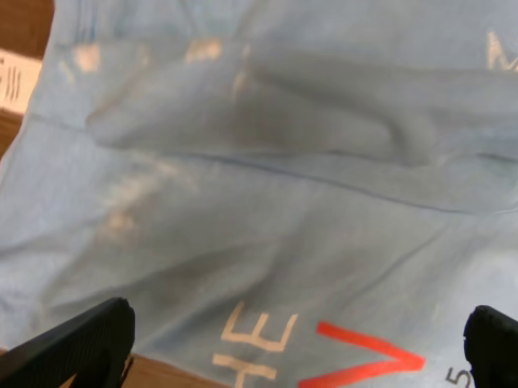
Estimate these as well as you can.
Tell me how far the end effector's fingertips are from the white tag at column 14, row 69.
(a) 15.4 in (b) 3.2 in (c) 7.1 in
(c) 7.1 in
